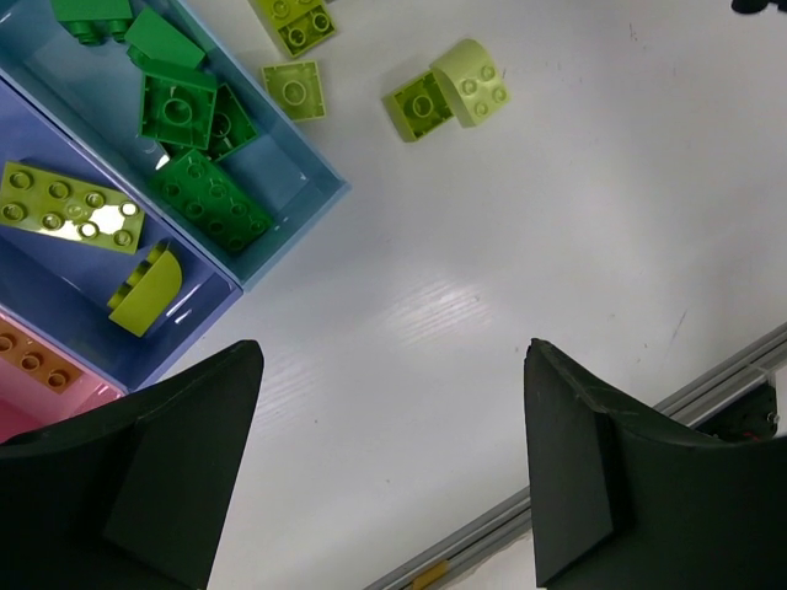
Distance from the fingertips to the adjoining pink bin near (x=31, y=406): 24.5 cm.
From the end effector fingertips to the yellow-green lego near (x=143, y=298) it is 16.7 cm.
